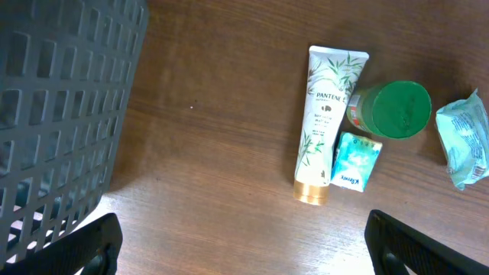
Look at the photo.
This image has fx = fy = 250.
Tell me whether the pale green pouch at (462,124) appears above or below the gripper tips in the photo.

above

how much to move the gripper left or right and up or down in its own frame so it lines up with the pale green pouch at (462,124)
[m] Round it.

0.29 m right; 0.05 m down

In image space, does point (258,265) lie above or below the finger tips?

below

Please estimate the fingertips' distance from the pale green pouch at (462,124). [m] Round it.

0.37 m

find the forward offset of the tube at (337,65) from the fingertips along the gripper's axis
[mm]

264 mm

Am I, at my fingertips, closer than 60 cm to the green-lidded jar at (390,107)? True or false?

true

